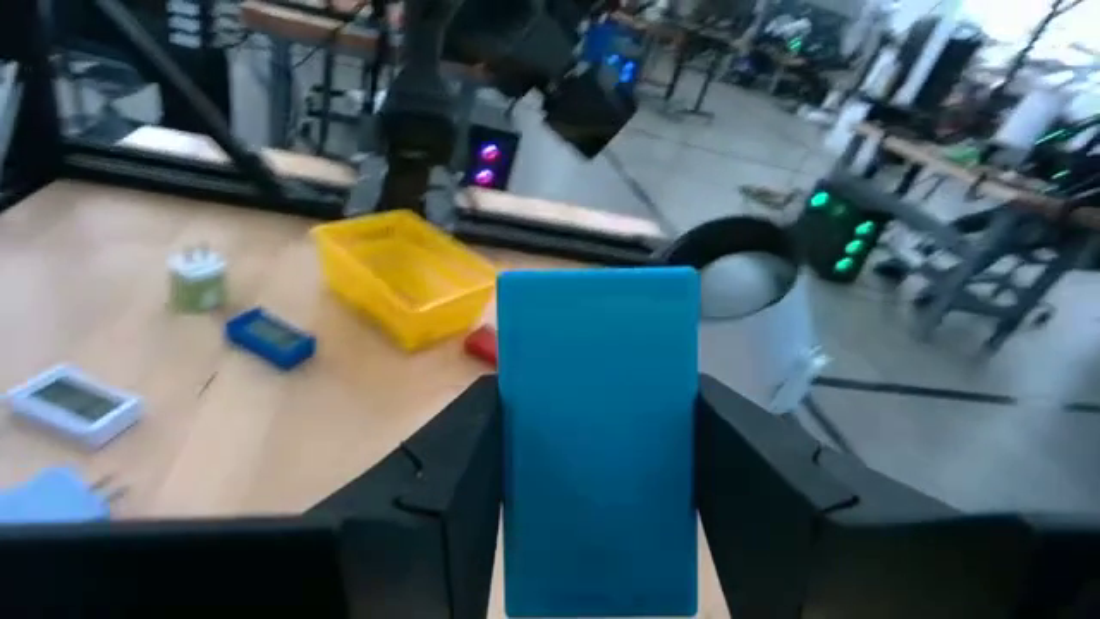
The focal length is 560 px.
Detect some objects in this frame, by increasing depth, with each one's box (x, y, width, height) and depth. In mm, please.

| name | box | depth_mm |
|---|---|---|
| light blue object | [498, 267, 202, 350] | 92 |
| light blue object | [0, 468, 108, 56] | 281 |
| white digital timer | [7, 365, 136, 84] | 344 |
| white cylindrical bin | [660, 217, 167, 197] | 403 |
| small blue digital device | [225, 308, 91, 63] | 442 |
| green and white plug | [168, 244, 59, 69] | 447 |
| red object | [464, 325, 33, 43] | 505 |
| yellow plastic bin | [311, 211, 186, 140] | 575 |
| white cylindrical bin | [993, 86, 78, 69] | 2594 |
| office chair | [913, 205, 151, 122] | 2839 |

